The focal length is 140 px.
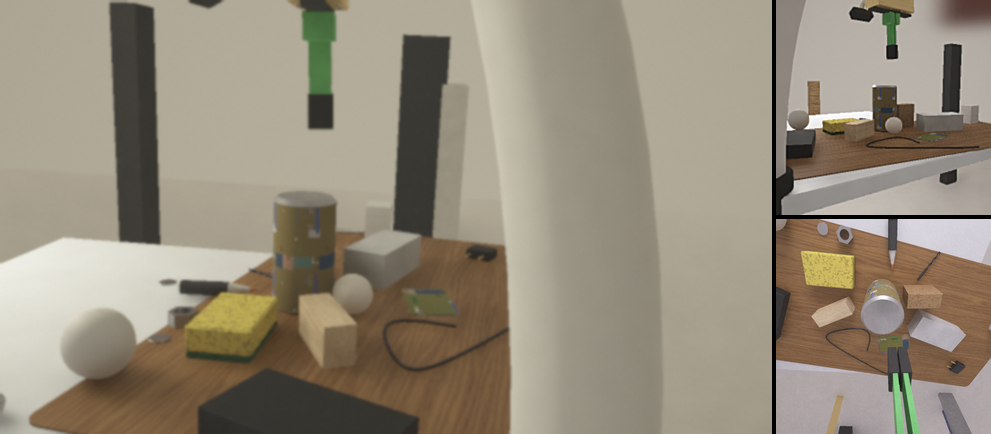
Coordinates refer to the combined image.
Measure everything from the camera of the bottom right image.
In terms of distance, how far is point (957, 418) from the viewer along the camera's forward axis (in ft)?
4.483

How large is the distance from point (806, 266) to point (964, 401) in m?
2.086

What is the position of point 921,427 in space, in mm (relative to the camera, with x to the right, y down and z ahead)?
(530, 1426, 1988)

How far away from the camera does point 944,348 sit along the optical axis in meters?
0.343

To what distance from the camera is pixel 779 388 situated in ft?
4.964

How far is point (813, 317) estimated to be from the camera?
300mm

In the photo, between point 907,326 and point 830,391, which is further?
point 830,391

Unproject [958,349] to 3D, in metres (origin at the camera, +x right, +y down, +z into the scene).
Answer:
(0.214, 0.065, 0.402)

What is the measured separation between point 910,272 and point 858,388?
1517 millimetres

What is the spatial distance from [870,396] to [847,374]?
1.427ft

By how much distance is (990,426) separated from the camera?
2017 mm

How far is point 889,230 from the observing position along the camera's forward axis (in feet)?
0.805

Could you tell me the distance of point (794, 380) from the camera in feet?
4.782

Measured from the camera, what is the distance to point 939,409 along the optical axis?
1771 mm

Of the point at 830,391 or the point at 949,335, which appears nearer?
the point at 949,335

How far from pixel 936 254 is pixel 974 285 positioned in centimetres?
11.6
